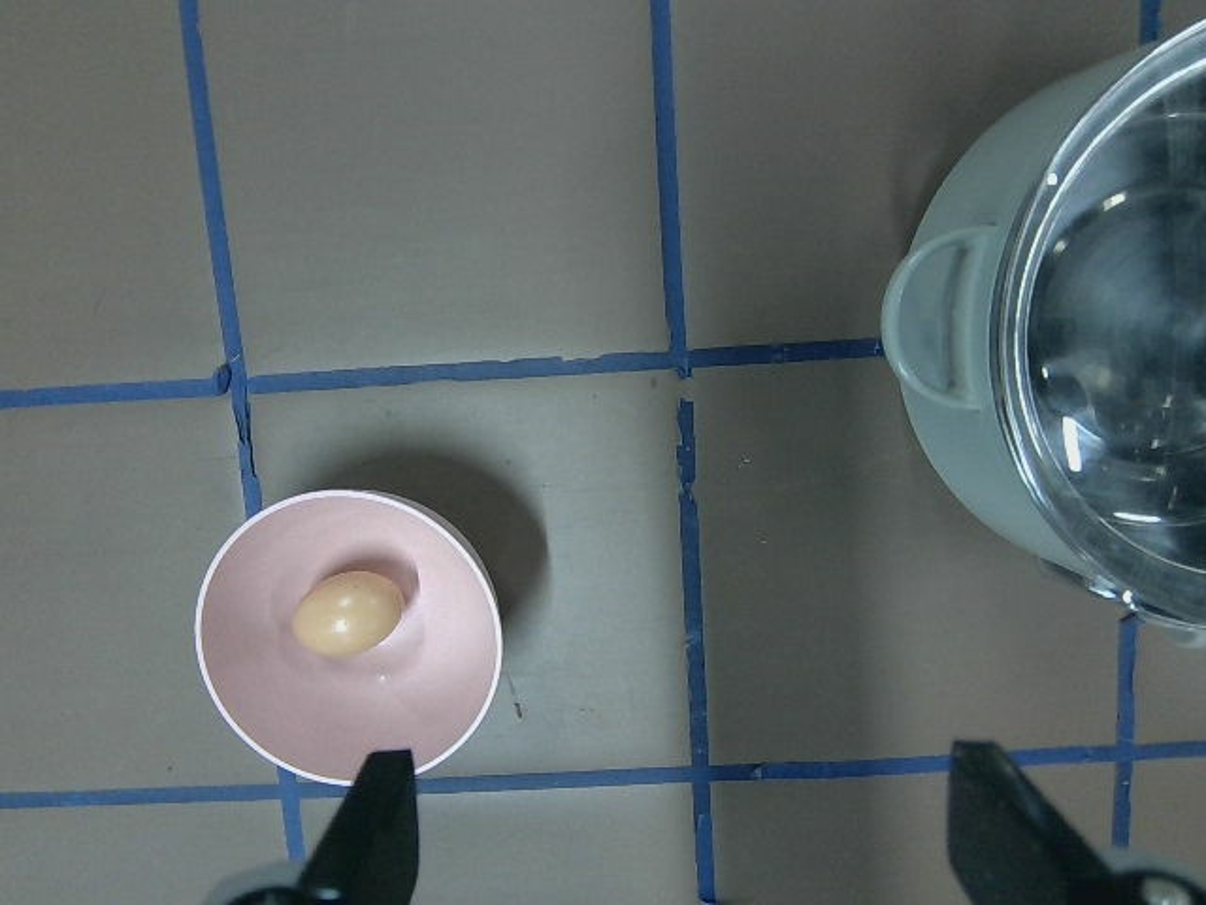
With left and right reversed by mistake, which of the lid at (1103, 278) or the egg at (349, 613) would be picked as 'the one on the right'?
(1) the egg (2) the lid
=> 1
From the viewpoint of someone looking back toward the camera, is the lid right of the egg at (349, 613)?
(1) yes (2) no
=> 2
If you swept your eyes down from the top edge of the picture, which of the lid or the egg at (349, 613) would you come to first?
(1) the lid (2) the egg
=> 1
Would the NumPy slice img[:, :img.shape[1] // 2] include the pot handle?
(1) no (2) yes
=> 1
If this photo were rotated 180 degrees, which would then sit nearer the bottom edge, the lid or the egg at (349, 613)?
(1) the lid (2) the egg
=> 1
